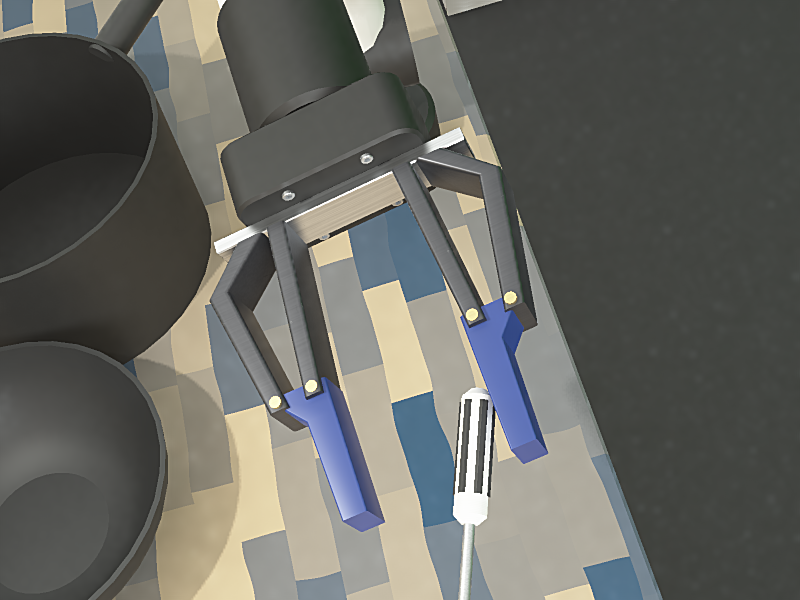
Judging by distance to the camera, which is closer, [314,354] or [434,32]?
[314,354]

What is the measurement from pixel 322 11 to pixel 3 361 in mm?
325

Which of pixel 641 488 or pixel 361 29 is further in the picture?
pixel 641 488

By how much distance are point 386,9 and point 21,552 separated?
381 millimetres

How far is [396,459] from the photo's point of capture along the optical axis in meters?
0.683

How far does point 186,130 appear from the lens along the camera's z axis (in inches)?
33.79

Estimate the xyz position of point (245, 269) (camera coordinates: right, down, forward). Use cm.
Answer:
(-6.1, -1.2, 47.1)

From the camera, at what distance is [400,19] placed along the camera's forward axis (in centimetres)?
70.7

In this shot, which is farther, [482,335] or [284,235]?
[284,235]

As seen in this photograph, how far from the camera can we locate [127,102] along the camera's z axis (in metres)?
0.792

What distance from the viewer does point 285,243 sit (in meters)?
0.465

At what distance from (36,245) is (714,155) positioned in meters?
1.020

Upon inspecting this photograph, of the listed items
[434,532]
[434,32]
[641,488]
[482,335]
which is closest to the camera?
[482,335]

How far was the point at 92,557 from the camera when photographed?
677mm

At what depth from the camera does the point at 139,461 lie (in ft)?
2.259

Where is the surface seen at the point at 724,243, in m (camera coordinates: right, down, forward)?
(0.406, -0.071, 1.497)

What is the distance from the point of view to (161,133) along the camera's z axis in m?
0.709

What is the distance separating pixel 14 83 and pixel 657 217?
0.946 m

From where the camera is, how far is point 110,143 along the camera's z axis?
845 mm

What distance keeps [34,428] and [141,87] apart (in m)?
0.221

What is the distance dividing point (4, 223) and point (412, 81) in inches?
12.26

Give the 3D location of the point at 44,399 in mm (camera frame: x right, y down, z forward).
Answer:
(-212, 59, 713)

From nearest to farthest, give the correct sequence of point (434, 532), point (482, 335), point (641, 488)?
point (482, 335), point (434, 532), point (641, 488)
